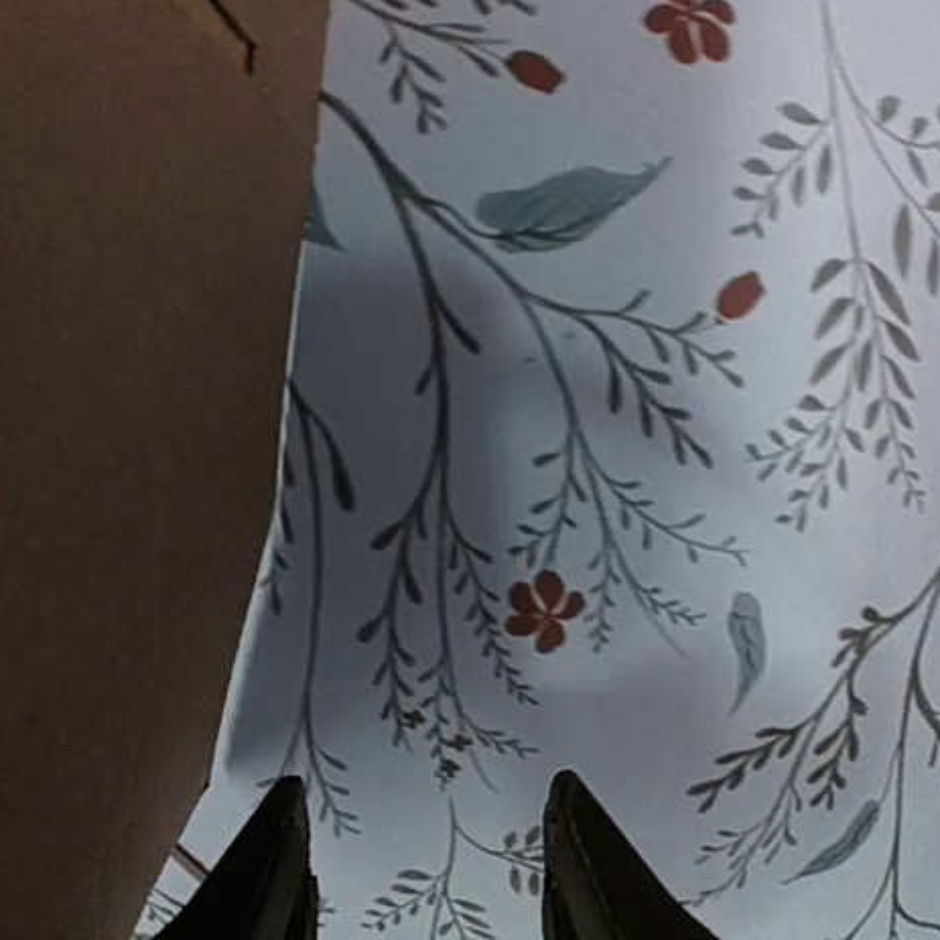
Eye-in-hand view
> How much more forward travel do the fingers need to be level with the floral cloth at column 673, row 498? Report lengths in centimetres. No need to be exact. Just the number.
3
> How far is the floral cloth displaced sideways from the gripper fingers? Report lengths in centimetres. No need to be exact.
right: 4
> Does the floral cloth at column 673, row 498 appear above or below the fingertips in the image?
above
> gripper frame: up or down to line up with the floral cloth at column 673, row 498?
up
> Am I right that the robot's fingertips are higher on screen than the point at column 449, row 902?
yes
